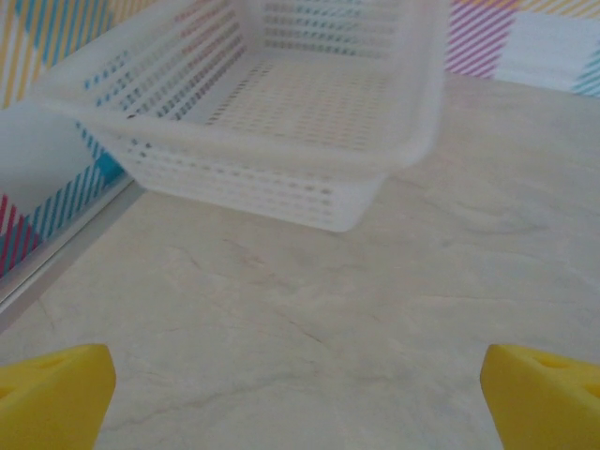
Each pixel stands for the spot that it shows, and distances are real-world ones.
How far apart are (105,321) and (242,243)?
0.354 feet

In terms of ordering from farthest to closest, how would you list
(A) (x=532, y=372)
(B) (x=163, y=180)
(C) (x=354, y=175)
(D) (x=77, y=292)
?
(B) (x=163, y=180), (D) (x=77, y=292), (C) (x=354, y=175), (A) (x=532, y=372)

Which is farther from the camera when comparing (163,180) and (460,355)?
(163,180)

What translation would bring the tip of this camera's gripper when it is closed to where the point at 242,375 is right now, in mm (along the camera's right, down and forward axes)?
(-32, 54, 127)

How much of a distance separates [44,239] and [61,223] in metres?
0.021

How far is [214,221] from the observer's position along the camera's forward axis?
30.2cm

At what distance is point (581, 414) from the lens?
0.208ft

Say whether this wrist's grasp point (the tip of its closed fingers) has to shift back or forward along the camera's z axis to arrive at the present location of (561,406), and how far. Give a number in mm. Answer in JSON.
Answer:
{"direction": "back", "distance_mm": 25}

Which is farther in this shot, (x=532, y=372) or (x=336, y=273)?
(x=336, y=273)

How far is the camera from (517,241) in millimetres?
281

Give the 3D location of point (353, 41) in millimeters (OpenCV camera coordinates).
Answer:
(73, -226, 449)

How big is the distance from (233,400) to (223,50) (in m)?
0.385

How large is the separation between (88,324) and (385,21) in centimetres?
42.7

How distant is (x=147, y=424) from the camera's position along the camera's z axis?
0.202 metres

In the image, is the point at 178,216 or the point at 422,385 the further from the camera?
the point at 178,216

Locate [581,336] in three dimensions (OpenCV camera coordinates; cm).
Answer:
(18.1, 6.9, 23.0)

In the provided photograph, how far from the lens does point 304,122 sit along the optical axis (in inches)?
15.08

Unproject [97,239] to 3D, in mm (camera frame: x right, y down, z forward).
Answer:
(-158, 11, 293)

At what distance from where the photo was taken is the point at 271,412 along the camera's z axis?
0.672ft

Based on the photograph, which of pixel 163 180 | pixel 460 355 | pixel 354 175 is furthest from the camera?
pixel 163 180

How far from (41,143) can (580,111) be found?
0.542 metres

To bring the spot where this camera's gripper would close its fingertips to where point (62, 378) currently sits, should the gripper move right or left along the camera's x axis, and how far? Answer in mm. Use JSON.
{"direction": "left", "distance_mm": 48}

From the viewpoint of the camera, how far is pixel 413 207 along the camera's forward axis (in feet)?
1.006

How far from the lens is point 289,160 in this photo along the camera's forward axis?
19.7 centimetres

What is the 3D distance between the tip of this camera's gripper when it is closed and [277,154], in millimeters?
126

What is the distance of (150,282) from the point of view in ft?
0.866

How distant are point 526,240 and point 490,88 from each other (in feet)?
0.781
